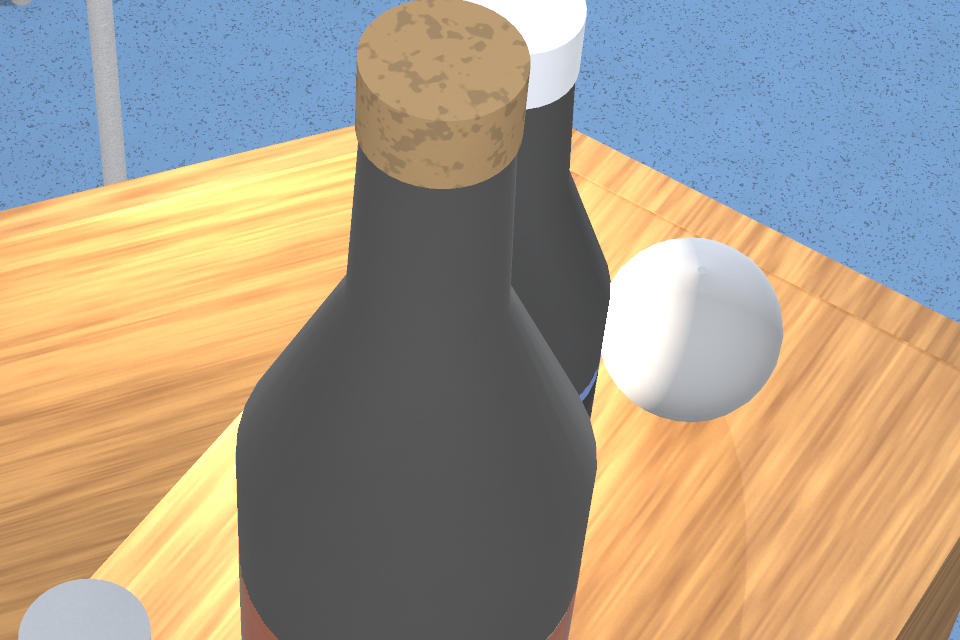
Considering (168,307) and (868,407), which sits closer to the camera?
(868,407)

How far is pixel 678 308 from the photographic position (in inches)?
27.35

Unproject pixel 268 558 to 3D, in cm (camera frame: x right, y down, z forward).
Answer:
(-4.4, 4.9, 48.3)

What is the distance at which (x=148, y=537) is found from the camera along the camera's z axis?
0.696m

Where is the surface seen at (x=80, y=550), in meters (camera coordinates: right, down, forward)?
(-0.156, 0.090, 0.914)

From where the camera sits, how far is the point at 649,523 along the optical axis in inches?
27.96

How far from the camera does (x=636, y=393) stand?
0.710m

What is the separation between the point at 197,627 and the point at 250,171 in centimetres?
17.9

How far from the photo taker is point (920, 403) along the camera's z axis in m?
0.745

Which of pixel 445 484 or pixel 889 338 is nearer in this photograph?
pixel 445 484

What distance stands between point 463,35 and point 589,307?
0.175 metres

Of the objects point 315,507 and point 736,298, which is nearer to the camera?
point 315,507

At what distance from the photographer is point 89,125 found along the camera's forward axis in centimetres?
293.3

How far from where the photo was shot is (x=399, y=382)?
17.57 inches

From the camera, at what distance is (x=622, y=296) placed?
707mm

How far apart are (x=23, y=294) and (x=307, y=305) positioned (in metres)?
0.111

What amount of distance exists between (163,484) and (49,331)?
11.4cm
